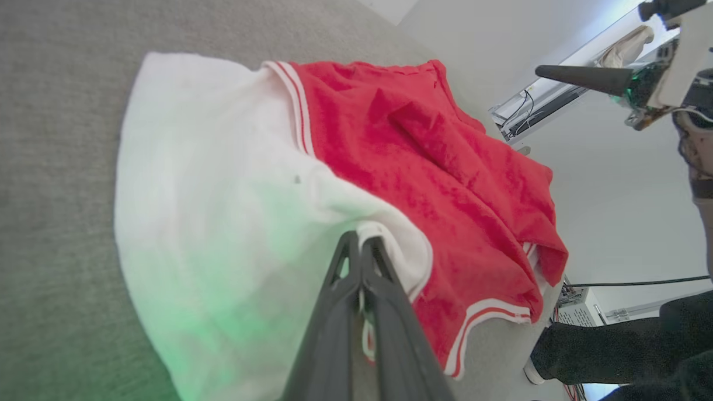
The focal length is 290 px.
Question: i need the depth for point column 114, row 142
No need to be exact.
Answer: 11 cm

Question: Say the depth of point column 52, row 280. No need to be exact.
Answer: 8 cm

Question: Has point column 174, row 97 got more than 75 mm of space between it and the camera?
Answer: yes

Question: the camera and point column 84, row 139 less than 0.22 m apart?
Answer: yes

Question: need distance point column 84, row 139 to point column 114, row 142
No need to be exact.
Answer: 1 cm

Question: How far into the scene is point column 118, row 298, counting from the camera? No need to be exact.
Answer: 9 cm

